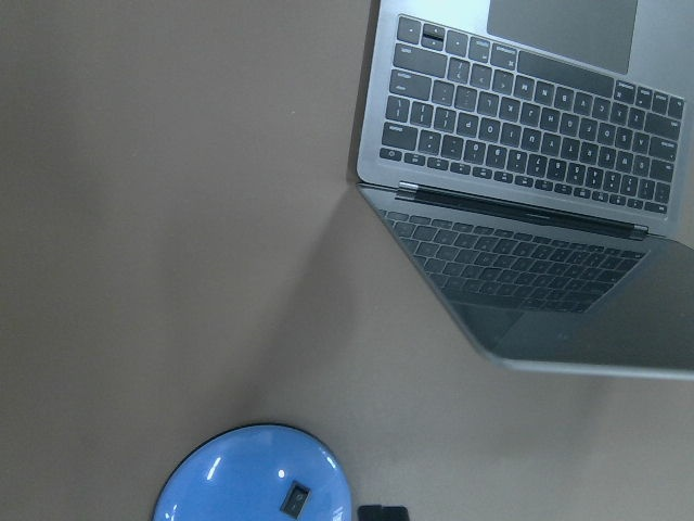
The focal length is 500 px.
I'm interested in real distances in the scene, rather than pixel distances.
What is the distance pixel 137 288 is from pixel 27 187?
86 millimetres

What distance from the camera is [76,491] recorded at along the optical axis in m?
0.326

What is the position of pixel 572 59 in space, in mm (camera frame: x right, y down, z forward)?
(174, -157, 388)

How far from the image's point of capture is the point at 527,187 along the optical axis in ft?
1.271

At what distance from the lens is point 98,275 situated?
316mm

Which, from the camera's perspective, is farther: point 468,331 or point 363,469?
point 363,469

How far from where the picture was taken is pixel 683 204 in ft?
1.461

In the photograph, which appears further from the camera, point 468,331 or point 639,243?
point 639,243

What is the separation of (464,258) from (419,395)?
15.5 centimetres

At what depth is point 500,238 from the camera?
0.322 metres

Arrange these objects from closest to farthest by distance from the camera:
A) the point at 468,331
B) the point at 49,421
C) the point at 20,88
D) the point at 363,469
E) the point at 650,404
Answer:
the point at 468,331, the point at 20,88, the point at 49,421, the point at 363,469, the point at 650,404

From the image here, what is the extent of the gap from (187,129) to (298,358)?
17.2 cm

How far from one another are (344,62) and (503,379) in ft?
0.899

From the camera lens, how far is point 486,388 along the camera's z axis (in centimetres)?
40.6

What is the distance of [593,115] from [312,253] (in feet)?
0.817

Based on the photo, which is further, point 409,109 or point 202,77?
point 409,109

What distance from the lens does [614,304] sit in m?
0.266

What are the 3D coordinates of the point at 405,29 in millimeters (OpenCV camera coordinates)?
(40, -161, 348)

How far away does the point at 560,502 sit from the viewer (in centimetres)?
43.9

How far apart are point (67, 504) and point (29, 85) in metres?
0.263

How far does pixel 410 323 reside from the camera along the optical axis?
38.2 centimetres

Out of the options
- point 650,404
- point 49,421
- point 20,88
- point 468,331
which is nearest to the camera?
point 468,331

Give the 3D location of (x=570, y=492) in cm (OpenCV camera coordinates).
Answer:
(19.7, 20.2, 44.1)
